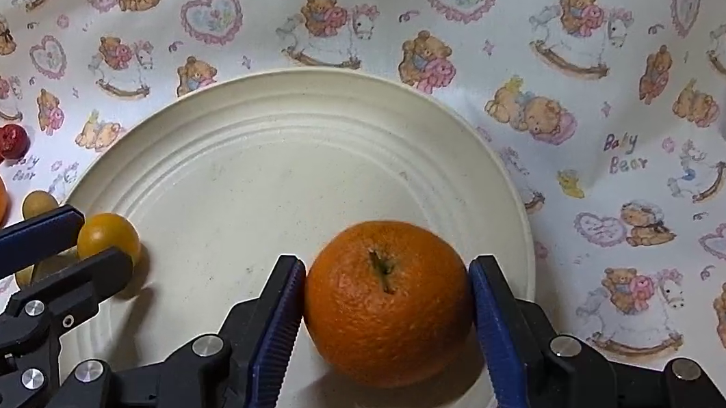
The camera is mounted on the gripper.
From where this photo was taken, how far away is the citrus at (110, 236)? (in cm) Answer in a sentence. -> The citrus at (110, 236) is at a depth of 13.9 cm.
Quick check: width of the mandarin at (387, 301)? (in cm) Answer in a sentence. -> Width-wise, the mandarin at (387, 301) comes in at 4.3 cm.
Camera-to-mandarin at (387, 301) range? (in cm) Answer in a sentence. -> In this image, the depth of the mandarin at (387, 301) is roughly 9.6 cm.
